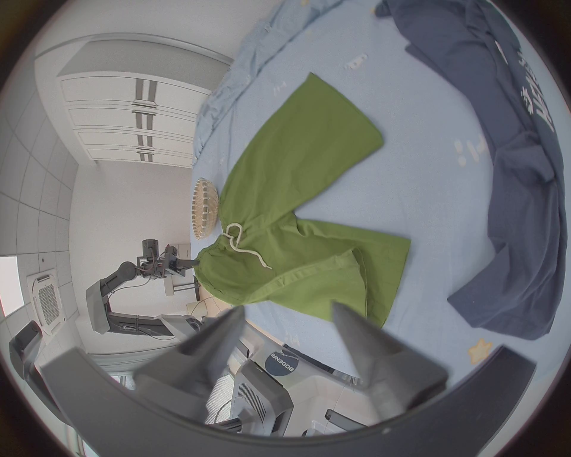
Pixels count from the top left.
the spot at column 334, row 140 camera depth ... 22.2 centimetres
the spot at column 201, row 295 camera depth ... 311.2 centimetres
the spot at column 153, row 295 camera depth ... 243.5 centimetres
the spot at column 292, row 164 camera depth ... 28.6 centimetres
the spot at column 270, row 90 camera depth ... 36.9 centimetres
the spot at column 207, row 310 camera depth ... 288.8 centimetres
